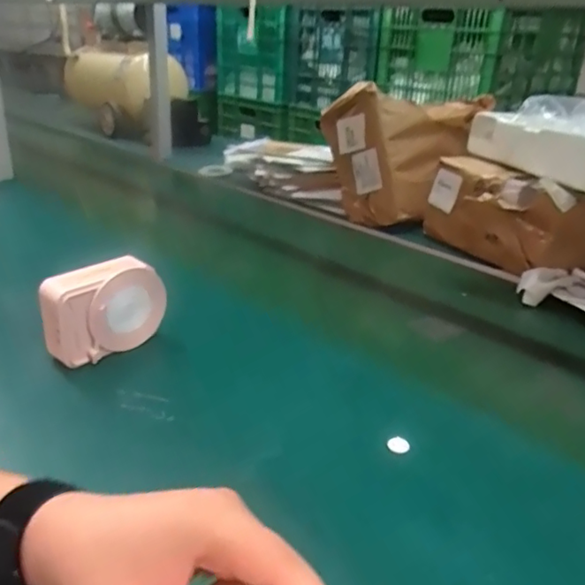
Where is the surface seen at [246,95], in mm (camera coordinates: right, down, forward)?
(-195, -826, 2450)

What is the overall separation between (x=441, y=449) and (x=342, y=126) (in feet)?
2.56

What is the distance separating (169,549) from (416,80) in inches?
74.31

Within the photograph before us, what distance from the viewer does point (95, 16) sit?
178.0 centimetres

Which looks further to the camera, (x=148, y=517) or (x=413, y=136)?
(x=413, y=136)

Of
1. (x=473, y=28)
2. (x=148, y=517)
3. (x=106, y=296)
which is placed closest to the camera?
(x=148, y=517)

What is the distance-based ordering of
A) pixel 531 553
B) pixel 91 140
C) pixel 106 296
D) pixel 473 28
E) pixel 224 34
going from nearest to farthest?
pixel 531 553 → pixel 106 296 → pixel 473 28 → pixel 91 140 → pixel 224 34

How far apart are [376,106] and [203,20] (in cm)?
152.0

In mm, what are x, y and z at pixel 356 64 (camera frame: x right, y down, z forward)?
(221, -786, 2021)

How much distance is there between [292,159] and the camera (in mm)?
1372

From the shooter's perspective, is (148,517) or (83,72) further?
(83,72)

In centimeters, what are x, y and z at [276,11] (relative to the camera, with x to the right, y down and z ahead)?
(-5.9, -101.2, 210.8)

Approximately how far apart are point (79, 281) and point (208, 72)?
217.5cm

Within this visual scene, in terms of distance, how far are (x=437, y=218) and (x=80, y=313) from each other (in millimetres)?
707

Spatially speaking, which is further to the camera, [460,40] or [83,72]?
[83,72]

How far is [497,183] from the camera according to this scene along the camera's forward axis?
959mm

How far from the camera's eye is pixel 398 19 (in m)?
1.82

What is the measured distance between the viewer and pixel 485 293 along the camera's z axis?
92.8cm

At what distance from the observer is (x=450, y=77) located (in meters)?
1.82

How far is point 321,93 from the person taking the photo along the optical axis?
218.6 centimetres

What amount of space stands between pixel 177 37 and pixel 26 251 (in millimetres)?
1576

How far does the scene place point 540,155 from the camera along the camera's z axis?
925 millimetres

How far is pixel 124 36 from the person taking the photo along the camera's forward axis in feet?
6.14
